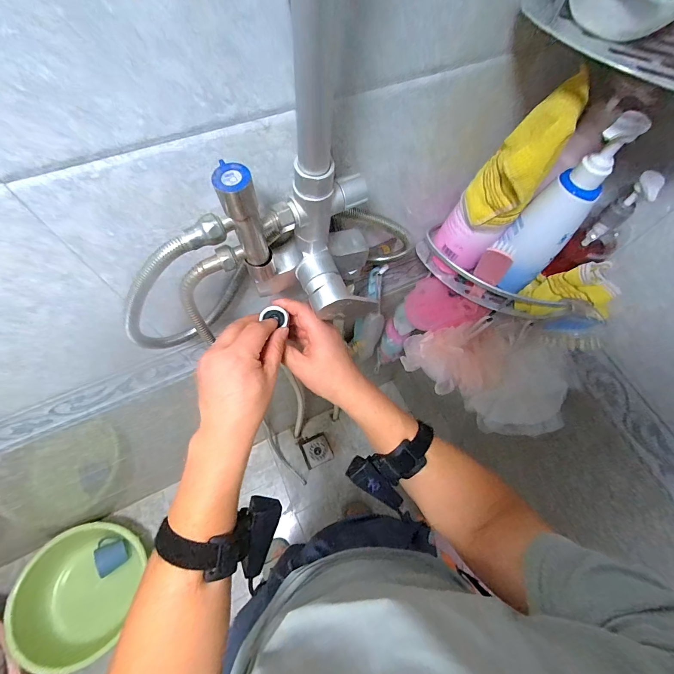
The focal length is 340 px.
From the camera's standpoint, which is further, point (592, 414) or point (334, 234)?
point (592, 414)

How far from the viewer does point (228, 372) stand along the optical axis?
312 mm

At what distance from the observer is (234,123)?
0.253m

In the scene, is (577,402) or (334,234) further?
(577,402)

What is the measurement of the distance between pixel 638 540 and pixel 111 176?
86.0 centimetres

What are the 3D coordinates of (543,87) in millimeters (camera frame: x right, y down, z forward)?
(196, -237, 326)

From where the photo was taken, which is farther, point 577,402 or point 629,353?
point 577,402

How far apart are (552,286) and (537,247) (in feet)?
0.234

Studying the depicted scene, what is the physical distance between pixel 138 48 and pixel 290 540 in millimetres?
1372

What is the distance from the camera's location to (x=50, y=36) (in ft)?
0.572

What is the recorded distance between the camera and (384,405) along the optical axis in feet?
1.303

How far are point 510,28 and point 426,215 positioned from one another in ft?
0.691

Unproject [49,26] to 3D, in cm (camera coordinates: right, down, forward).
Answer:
(-14.4, -15.5, 17.1)

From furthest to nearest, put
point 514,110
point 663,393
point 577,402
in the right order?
point 577,402
point 663,393
point 514,110

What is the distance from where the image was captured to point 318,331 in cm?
37.8

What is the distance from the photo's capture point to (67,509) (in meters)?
1.157

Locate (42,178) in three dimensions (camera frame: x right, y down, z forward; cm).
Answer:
(-19.6, -10.5, 22.8)

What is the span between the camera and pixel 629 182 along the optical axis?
35.1cm

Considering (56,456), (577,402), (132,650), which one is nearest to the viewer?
(132,650)

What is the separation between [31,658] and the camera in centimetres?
98.7

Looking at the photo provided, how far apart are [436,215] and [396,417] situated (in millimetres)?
284

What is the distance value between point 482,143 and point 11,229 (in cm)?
44.6

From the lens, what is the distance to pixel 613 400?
1.702 ft
